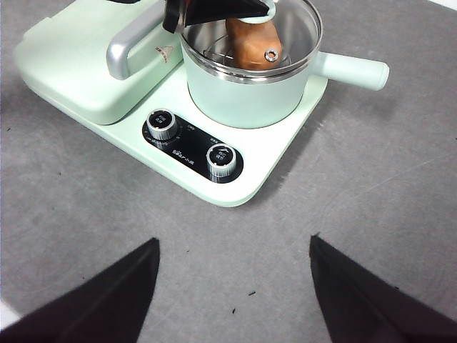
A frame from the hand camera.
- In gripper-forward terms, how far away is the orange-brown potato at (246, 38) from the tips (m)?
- About 0.273 metres.
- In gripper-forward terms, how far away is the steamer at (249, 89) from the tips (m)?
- About 0.237 metres.
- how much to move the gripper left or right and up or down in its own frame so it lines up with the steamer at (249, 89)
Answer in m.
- The sideways and vertical offset from the gripper's axis to the steamer at (249, 89) is 0.015 metres to the right and 0.030 metres up.
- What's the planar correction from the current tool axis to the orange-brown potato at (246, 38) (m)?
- The gripper should go 0.013 metres to the right and 0.078 metres up.
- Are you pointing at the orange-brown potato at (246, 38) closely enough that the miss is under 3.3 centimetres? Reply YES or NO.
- NO
